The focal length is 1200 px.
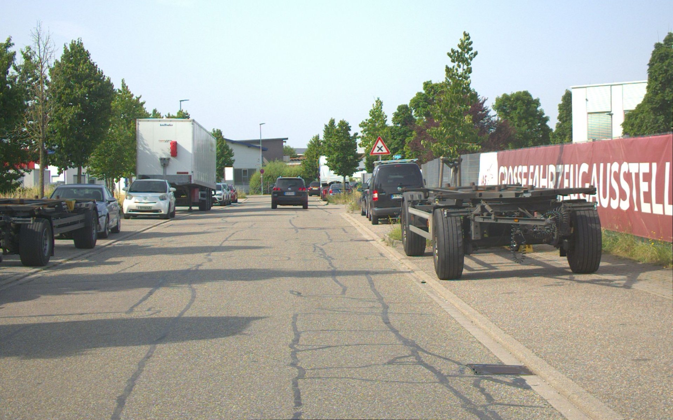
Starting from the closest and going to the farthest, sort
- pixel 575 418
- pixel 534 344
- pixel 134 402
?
pixel 575 418, pixel 134 402, pixel 534 344

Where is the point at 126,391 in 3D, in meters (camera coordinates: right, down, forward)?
(-1.55, 1.38, 8.94)

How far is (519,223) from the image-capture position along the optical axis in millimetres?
16375

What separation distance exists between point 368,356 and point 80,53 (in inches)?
1437

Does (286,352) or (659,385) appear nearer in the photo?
(659,385)

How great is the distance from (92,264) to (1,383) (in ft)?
44.1

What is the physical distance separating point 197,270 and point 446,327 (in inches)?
326

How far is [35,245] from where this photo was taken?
21938 mm

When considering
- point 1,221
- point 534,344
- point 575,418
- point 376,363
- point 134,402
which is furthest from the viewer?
point 1,221

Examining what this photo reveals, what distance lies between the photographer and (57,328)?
13.0m

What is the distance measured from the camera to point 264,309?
14436 millimetres

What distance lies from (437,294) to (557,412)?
7950 mm

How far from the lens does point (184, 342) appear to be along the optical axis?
11.6 metres

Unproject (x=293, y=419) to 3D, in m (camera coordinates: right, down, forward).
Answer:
(-0.27, 1.40, 7.93)

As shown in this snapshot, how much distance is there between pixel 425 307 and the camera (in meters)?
14.7

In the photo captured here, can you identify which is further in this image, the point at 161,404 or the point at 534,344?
the point at 534,344

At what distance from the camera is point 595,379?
9.26 m

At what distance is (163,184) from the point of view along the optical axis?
4532 centimetres

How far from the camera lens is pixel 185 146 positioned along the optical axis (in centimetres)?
5330

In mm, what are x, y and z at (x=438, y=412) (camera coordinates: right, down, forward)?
(710, 1403, 8190)

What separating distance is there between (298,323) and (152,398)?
4438mm

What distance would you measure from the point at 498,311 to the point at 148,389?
5.87 metres

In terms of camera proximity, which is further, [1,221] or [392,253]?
[392,253]
